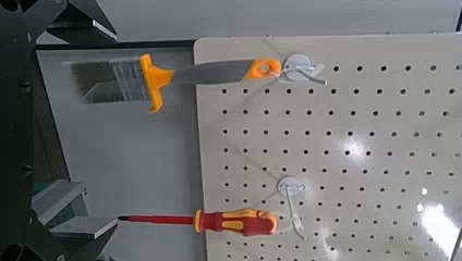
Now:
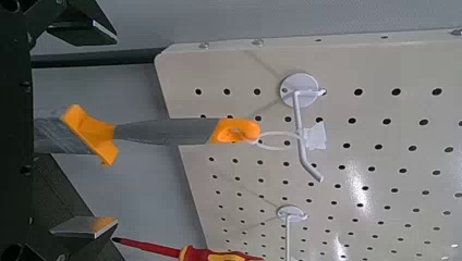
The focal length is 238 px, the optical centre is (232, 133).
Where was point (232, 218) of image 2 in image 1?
[236, 197]
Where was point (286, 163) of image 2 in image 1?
[286, 132]
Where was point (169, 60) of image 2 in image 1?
[206, 43]
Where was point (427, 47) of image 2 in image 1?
[373, 38]
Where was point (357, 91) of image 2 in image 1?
[335, 68]
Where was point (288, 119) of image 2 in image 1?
[289, 91]
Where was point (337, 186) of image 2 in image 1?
[326, 152]
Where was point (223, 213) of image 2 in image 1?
[228, 192]
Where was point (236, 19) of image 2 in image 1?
[254, 22]
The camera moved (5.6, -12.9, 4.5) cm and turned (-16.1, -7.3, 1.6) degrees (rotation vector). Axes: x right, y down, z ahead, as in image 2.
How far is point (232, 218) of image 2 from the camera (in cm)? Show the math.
Match in image 1: (236, 197)
Lens distortion: small
Without the rotation = (236, 197) rotated by (16.1, 7.3, -1.6) degrees = (267, 128)
Shift in y = 128 − 218 = -90 px
Pixels from centre = 128 − 133 = -5 px
Depth = (focal length × move down − pixels from centre × move ahead) / shift = (238 × (-12.9) − (-5) × 4.5) / (-90) = (-3070.2 − (-22.5)) / (-90) = -3047.7 / (-90) = 33.9 cm
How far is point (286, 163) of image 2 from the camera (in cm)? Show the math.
Match in image 1: (286, 132)
Lens distortion: small
Without the rotation = (286, 132) rotated by (16.1, 7.3, -1.6) degrees = (321, 60)
Shift in y = 60 − 163 = -103 px
Pixels from centre = 60 − 133 = -73 px
Depth = (focal length × move down − pixels from centre × move ahead) / shift = (238 × (-12.9) − (-73) × 4.5) / (-103) = (-3070.2 − (-328.5)) / (-103) = -2741.7 / (-103) = 26.6 cm
